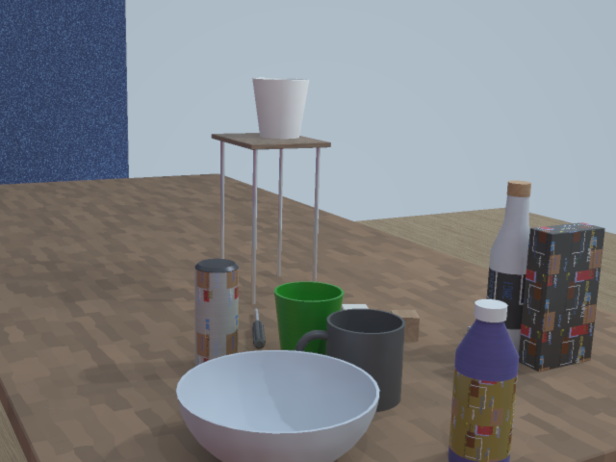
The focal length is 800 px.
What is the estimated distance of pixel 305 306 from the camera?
0.941 metres

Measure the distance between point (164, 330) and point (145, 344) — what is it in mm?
57

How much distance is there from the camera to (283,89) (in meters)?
1.248

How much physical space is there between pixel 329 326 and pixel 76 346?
36.9cm

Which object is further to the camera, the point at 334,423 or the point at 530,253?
the point at 530,253

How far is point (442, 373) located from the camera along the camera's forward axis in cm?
100.1

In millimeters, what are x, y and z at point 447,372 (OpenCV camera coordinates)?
(175, 178, 1005)

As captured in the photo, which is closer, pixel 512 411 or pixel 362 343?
pixel 512 411

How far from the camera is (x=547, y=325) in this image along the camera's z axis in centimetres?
100.5

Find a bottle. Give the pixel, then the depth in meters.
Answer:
(484, 389), 0.740 meters

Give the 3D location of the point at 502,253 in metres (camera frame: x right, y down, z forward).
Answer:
(0.253, 0.029, 1.038)

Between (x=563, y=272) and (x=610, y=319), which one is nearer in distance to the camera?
(x=563, y=272)

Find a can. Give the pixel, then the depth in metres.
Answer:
(216, 309), 0.960 metres

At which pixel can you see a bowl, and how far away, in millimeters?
[277,406], 854 millimeters

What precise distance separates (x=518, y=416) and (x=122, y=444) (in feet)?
1.403

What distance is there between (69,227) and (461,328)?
95.4 centimetres

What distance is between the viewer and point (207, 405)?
81.8 cm

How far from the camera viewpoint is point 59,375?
0.962 m

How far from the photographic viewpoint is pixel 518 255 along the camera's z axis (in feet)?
3.382

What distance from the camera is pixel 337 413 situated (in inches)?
32.62

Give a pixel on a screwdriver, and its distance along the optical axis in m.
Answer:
(258, 332), 1.085 m
